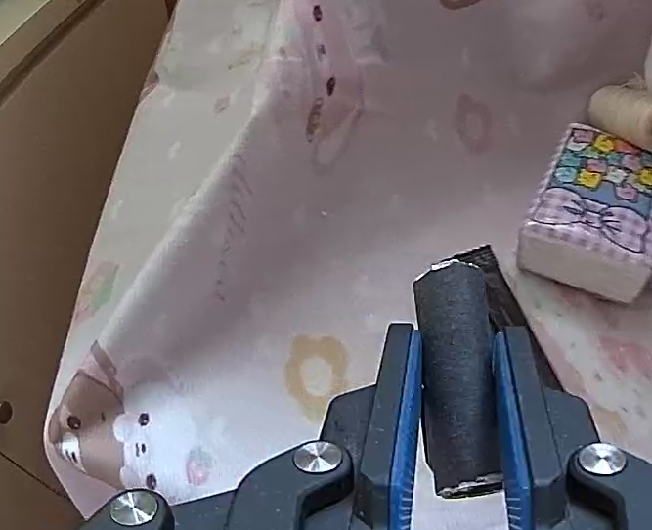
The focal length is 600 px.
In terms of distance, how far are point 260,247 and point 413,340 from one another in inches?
4.72

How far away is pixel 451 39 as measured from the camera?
0.854 feet

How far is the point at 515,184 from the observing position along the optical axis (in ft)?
0.856

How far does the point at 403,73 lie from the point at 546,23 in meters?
0.071

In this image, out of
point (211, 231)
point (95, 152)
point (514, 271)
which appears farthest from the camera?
point (95, 152)

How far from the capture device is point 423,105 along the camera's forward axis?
10.27 inches

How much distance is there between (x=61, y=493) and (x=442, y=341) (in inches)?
20.50

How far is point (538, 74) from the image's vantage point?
0.862ft

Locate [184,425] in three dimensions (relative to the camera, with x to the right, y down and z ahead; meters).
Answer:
(-0.052, 0.058, 0.208)

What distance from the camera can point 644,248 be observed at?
201mm

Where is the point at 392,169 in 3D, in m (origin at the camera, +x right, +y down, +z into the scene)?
(0.029, -0.041, 0.257)

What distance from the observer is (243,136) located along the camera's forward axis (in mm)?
207

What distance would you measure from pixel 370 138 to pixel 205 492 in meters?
0.157

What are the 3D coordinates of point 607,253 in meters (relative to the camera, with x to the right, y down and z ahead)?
(0.102, -0.003, 0.203)

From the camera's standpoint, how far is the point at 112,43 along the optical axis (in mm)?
500

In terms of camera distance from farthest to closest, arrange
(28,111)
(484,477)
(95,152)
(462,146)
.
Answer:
(95,152) → (28,111) → (462,146) → (484,477)

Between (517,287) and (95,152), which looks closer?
(517,287)

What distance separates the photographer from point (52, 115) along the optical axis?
443 millimetres

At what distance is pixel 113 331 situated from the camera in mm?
208

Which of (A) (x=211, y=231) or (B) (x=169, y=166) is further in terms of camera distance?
(B) (x=169, y=166)

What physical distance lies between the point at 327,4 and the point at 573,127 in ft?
0.400

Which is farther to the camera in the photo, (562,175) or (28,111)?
(28,111)

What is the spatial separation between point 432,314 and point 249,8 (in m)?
0.235
